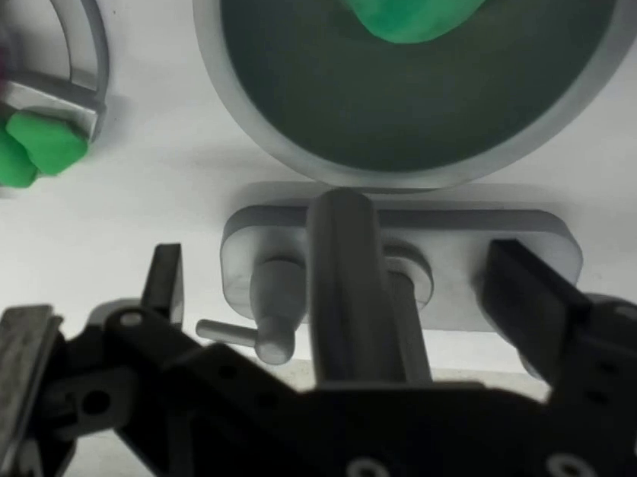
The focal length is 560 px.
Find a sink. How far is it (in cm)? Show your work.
Position in the image: (434, 120)
Edges: (202, 59), (623, 59)
Size in the image = 623 − 202 = 421 px
Physical size ≈ 15.2 cm
Depth = focal length × physical size ÷ size in the image = 560 × 15.2 ÷ 421 = 20.2 cm
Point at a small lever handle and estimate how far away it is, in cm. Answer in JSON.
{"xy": [274, 310], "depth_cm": 23.1}
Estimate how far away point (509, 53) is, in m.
0.207
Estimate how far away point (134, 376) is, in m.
0.109
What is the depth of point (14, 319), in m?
0.111
